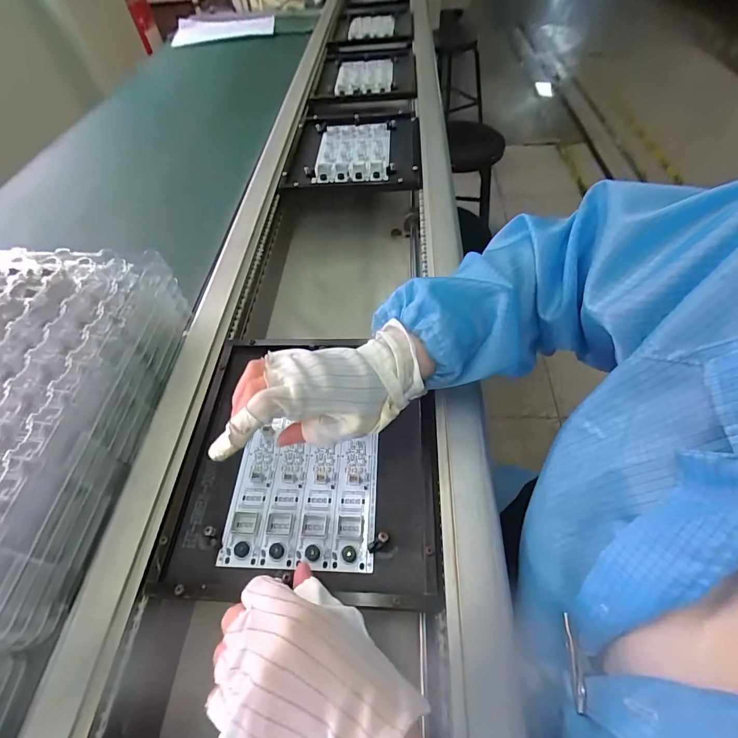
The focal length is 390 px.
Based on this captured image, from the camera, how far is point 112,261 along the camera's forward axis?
0.41 m

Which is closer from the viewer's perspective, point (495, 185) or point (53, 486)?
point (53, 486)

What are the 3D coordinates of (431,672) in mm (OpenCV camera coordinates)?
(44, 215, 278)

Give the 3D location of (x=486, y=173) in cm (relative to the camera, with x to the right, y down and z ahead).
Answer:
(41.7, -69.5, 139.2)

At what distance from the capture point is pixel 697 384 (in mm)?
222

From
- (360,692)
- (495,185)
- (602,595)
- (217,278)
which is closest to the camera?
(360,692)

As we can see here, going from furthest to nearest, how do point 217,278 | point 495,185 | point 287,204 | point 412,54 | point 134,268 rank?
point 495,185 → point 412,54 → point 287,204 → point 217,278 → point 134,268

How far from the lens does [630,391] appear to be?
0.836ft

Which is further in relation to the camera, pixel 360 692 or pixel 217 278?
pixel 217 278

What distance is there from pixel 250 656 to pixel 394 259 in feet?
2.04

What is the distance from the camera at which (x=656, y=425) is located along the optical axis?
238 millimetres

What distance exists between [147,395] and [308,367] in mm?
201

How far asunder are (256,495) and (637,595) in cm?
28.8

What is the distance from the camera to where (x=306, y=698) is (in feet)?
0.68

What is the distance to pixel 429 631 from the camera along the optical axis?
0.29 m

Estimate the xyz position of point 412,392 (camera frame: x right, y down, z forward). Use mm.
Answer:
(36, 19, 323)

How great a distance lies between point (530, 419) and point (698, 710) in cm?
109.8

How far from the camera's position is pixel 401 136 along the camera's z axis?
0.77m

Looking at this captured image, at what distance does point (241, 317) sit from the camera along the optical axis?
50.3 centimetres

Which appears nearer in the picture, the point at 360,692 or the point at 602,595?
the point at 360,692

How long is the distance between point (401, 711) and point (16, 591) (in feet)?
0.85

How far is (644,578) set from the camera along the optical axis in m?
0.22

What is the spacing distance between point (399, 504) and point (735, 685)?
0.724 ft
